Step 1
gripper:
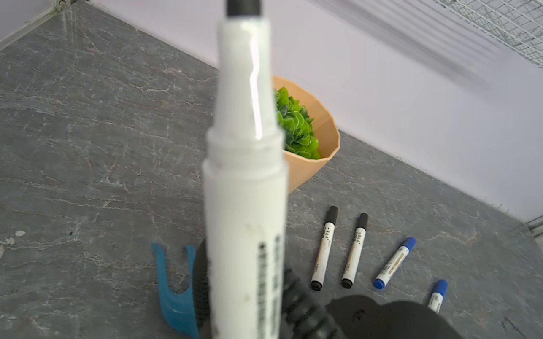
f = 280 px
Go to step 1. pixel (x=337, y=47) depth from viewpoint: 56.2 cm
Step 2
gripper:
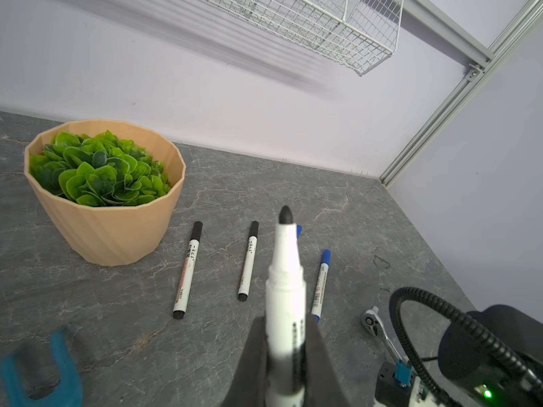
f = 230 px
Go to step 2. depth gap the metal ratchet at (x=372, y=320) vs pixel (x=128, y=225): 13.2 cm
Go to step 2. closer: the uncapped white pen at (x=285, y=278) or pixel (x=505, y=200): the uncapped white pen at (x=285, y=278)
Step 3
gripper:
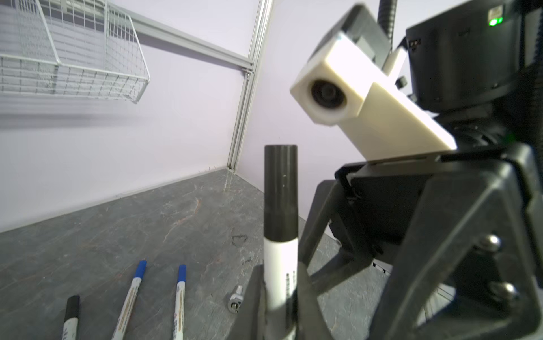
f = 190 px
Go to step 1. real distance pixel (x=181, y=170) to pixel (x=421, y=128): 53.0 cm
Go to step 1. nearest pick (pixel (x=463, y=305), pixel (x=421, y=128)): pixel (x=463, y=305)
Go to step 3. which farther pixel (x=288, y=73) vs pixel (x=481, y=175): pixel (x=288, y=73)
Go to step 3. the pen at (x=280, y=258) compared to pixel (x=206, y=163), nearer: the pen at (x=280, y=258)
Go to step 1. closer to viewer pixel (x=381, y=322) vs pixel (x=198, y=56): pixel (x=381, y=322)
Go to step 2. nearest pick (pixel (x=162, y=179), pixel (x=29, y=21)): pixel (x=162, y=179)
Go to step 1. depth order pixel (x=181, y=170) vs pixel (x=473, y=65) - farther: pixel (x=473, y=65)
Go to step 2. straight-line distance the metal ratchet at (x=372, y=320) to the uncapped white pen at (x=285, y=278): 37.1 cm
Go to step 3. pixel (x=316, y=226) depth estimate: 12.3 cm
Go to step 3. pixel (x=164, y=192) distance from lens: 56.2 cm
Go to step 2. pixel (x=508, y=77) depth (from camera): 55.3 cm
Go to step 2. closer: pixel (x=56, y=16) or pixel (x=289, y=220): pixel (x=289, y=220)
